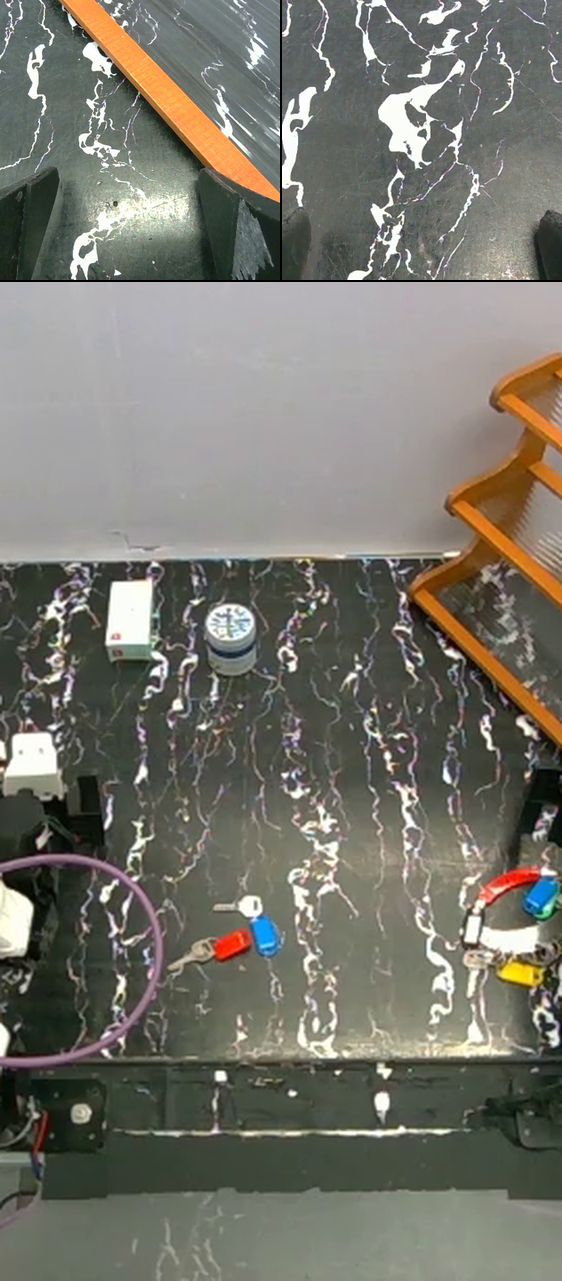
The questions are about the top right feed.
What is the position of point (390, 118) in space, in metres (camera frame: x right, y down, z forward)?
(-0.015, -0.010, 0.181)

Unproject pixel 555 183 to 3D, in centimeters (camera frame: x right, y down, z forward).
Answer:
(5.6, 1.8, 15.9)

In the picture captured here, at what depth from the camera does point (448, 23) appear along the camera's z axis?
20.2 cm

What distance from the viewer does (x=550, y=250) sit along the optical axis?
0.432 ft

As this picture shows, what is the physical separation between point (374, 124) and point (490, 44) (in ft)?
0.229

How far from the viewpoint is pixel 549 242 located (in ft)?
0.438

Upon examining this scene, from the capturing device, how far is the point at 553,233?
0.424ft

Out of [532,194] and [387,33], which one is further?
[387,33]

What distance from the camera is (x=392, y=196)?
164 mm

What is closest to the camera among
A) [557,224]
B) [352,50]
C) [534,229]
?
[557,224]

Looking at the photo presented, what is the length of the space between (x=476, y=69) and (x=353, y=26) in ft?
0.230

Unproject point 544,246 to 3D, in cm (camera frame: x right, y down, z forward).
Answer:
(4.5, 3.9, 13.8)

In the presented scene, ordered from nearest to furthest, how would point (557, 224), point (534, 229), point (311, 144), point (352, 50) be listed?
point (557, 224), point (534, 229), point (311, 144), point (352, 50)

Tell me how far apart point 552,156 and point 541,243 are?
0.040 m

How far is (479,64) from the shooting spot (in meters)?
0.189

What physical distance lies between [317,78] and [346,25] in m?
0.035

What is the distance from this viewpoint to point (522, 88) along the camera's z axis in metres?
0.181

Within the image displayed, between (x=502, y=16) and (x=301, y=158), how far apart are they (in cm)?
12.2

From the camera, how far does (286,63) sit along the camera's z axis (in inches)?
7.93

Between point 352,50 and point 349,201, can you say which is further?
point 352,50

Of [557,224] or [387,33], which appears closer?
[557,224]

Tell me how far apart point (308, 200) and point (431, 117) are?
0.066m

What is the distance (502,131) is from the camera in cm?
17.2
